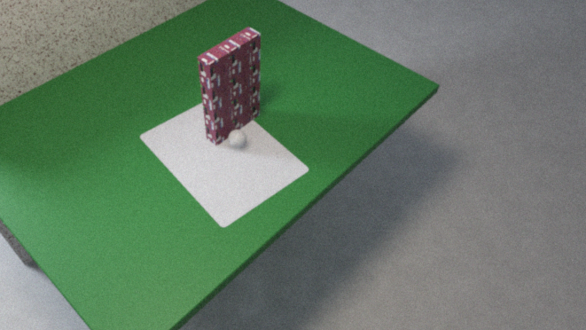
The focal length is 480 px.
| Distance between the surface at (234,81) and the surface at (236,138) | 0.134 m |
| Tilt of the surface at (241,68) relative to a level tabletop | 90° |
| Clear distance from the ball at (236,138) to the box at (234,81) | 0.010 m |
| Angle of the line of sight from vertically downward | 40° |
